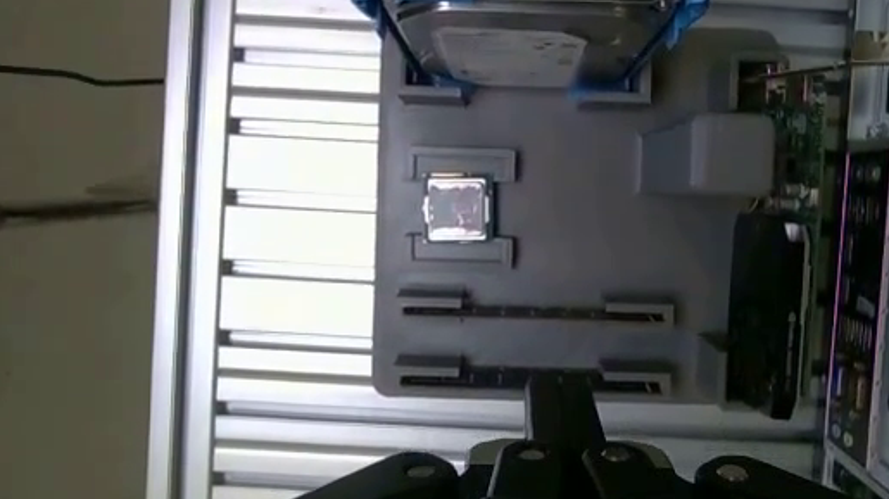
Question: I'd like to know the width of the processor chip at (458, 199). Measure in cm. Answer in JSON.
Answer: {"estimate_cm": 3.5}

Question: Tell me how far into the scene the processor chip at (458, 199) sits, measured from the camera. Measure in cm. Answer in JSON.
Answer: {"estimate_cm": 36.1}

